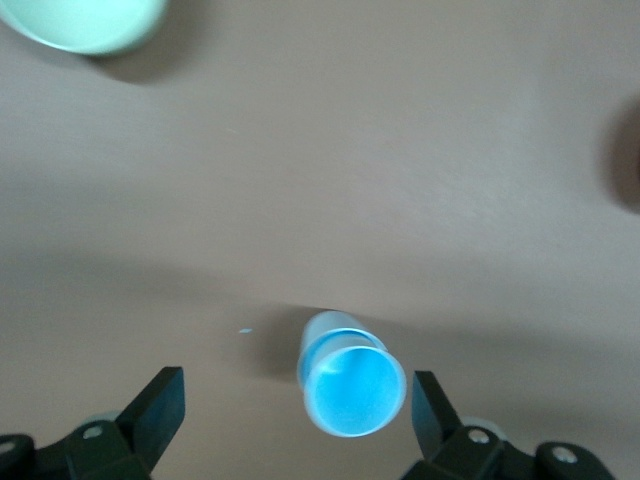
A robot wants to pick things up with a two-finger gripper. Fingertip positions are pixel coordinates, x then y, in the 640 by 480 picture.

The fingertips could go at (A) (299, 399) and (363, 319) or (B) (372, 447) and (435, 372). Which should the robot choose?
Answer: A

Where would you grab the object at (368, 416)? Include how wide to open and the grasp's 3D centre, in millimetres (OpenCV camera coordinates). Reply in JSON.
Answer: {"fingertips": [[299, 398], [403, 357]], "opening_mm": 90, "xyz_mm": [23, 108, 313]}

